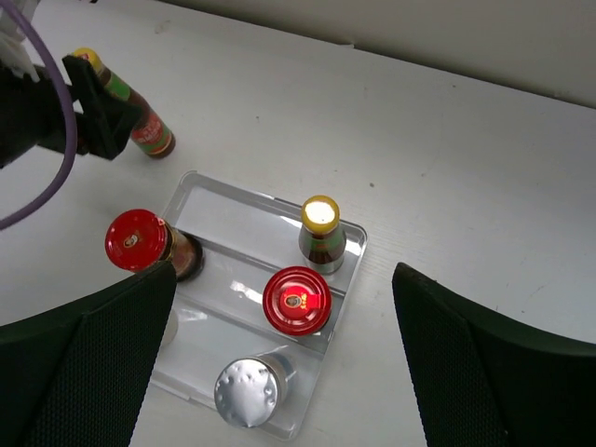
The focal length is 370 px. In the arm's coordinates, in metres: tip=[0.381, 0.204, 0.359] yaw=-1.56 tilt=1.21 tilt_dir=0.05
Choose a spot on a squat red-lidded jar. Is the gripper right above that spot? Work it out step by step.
Squat red-lidded jar: at (296, 295)
Going straight down, the gripper lands at: (315, 314)
Offset right in the image ≈ -0.018 m
Offset up in the image ≈ 0.018 m
Image right, in the arm's axes = (cos(yaw), sin(yaw)) = (cos(-1.56), sin(-1.56)) = (0.011, -1.000)
Image up, in the arm's axes = (-sin(yaw), cos(yaw)) = (1.000, 0.011)
Move = offset right × image right + offset up × image up = -0.018 × (0.011, -1.000) + 0.018 × (1.000, 0.011) = (0.018, 0.018) m
Target = tip + move = (0.381, 0.204) + (0.018, 0.018) = (0.399, 0.222) m
Distance to move = √(0.018² + 0.018²) = 0.025 m
Lined up (within 0.02 m)? 0.025 ≥ 0.02, so no
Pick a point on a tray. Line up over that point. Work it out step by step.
Tray: at (247, 230)
Going straight down, the gripper lands at: (315, 314)
Offset right in the image ≈ -0.103 m
Offset up in the image ≈ 0.128 m
Image right, in the arm's axes = (cos(yaw), sin(yaw)) = (cos(-1.56), sin(-1.56)) = (0.011, -1.000)
Image up, in the arm's axes = (-sin(yaw), cos(yaw)) = (1.000, 0.011)
Move = offset right × image right + offset up × image up = -0.103 × (0.011, -1.000) + 0.128 × (1.000, 0.011) = (0.127, 0.104) m
Target = tip + move = (0.381, 0.204) + (0.127, 0.104) = (0.508, 0.308) m
Distance to move = √(0.127² + 0.104²) = 0.164 m
Lined up already (within 0.02 m)? 0.164 ≥ 0.02, so no
